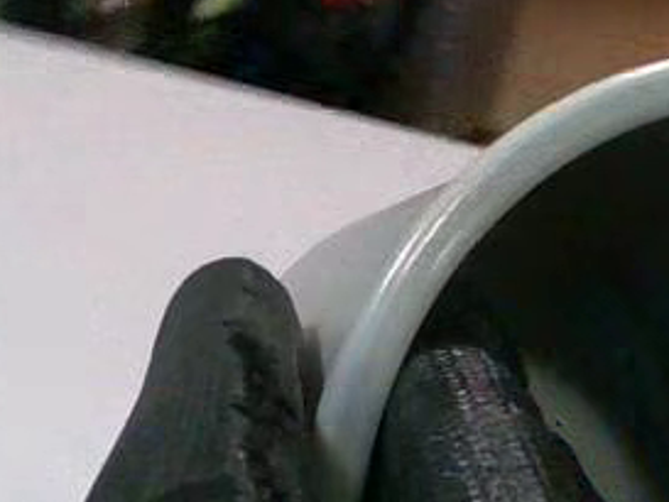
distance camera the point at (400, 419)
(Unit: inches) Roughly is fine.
3 inches
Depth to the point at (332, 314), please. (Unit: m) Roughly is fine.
0.08 metres
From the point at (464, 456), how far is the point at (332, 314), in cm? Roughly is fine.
2 centimetres
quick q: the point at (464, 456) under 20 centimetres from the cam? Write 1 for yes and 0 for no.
1
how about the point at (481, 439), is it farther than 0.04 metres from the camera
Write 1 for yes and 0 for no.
1
